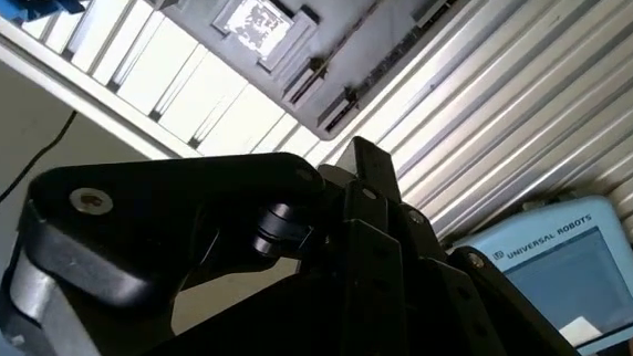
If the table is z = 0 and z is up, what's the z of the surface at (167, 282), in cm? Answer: approximately 29.6cm
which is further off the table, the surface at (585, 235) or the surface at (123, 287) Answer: the surface at (123, 287)
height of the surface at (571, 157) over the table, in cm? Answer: approximately 0.0cm
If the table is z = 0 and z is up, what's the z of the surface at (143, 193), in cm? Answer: approximately 28.0cm
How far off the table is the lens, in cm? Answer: approximately 34.8cm
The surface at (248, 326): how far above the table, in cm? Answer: approximately 30.0cm
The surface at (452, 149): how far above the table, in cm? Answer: approximately 0.0cm
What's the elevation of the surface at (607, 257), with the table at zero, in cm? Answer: approximately 3.3cm
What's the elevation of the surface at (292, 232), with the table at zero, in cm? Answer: approximately 26.4cm
